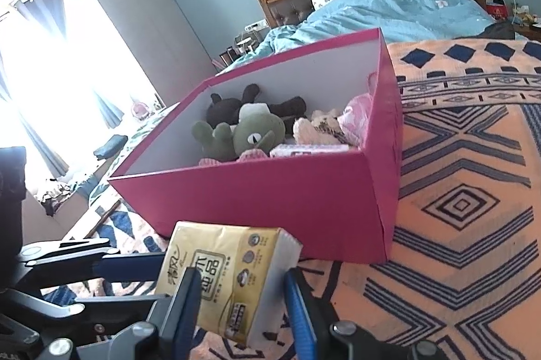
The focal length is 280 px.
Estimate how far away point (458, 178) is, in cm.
19.6
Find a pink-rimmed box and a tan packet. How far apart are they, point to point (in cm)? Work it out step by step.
Pink-rimmed box: at (336, 202), depth ~ 16.2 cm
Tan packet: at (242, 264), depth ~ 12.1 cm
Offset across the image ~ 6.3 cm
Depth offset = 16.2 - 12.1 = 4.1 cm
Straight-line distance = sqrt(offset across the image**2 + depth offset**2) = sqrt(6.3**2 + 4.1**2) = 7.5 cm
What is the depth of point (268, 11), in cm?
199.8
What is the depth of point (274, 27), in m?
2.06
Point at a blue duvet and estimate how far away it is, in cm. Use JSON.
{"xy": [367, 9], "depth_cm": 113.4}
